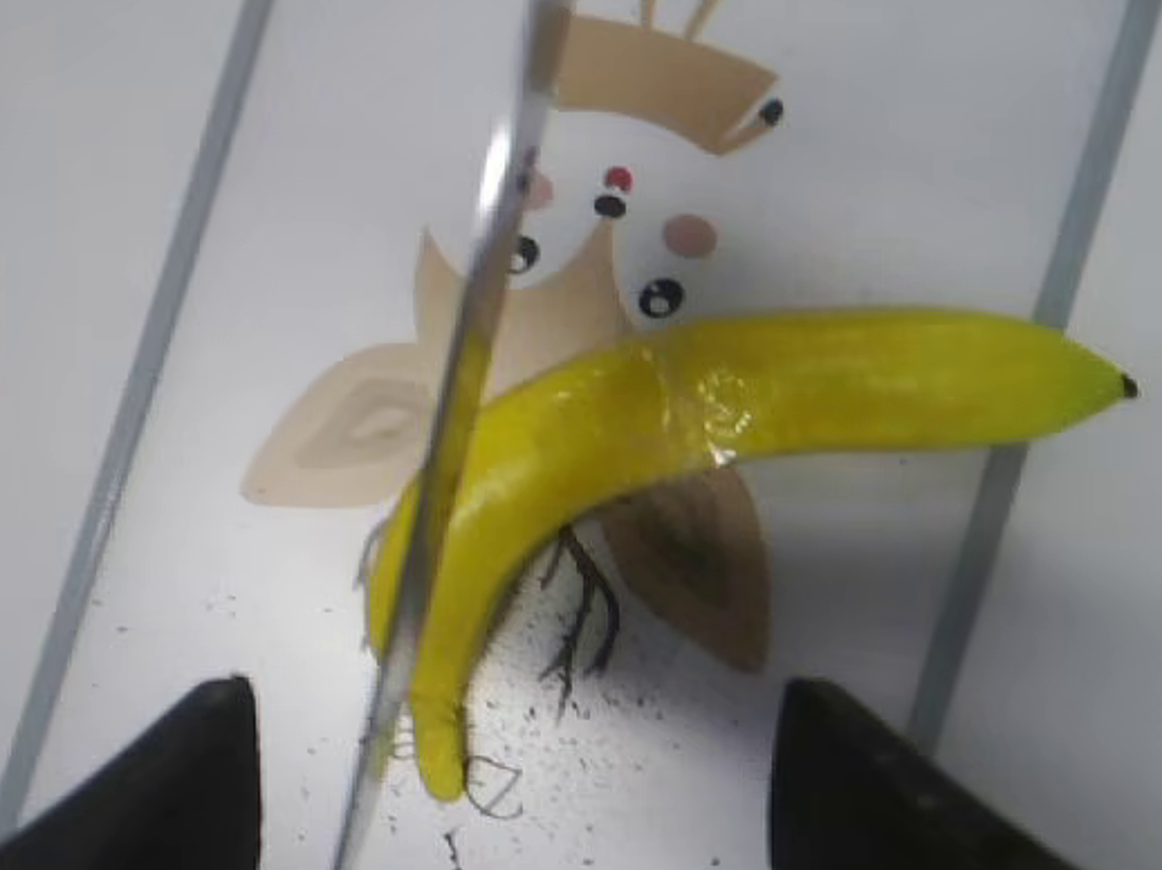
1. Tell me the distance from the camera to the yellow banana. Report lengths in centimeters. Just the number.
25
